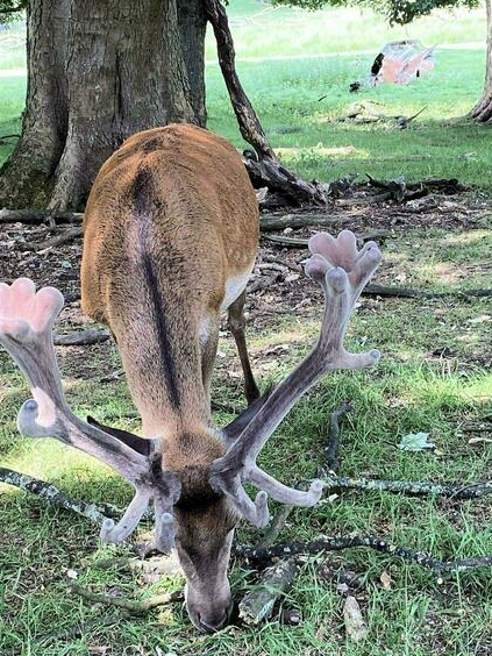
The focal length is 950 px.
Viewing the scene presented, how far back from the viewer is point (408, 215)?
7.81 metres

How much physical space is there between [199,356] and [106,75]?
467 centimetres

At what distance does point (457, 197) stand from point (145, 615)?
6272mm

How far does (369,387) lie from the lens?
14.2ft

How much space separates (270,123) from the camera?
17.8 metres

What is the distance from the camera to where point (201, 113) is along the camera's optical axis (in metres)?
8.23

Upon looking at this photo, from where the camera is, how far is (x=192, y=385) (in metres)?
2.87

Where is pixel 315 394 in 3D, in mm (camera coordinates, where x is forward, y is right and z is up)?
(4228, 313, -300)

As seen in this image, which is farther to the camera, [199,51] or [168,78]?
[199,51]

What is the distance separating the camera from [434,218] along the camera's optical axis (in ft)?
25.3

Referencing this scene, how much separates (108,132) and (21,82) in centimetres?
2317

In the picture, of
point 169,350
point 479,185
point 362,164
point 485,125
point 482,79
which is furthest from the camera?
point 482,79

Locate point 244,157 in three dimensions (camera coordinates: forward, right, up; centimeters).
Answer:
(872, -1, 155)

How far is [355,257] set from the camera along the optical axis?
2.74 metres

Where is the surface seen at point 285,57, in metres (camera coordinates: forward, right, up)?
(33.73, 1.40, 9.48)

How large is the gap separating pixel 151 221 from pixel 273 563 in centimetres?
121

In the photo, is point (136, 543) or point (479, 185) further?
point (479, 185)

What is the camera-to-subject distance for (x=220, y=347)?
5187 mm

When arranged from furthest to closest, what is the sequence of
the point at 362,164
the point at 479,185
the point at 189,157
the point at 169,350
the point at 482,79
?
the point at 482,79, the point at 362,164, the point at 479,185, the point at 189,157, the point at 169,350

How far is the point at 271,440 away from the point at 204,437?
122 centimetres

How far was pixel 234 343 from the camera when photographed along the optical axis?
17.4ft

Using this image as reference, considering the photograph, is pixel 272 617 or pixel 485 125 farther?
pixel 485 125

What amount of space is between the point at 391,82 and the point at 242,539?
22.4 metres
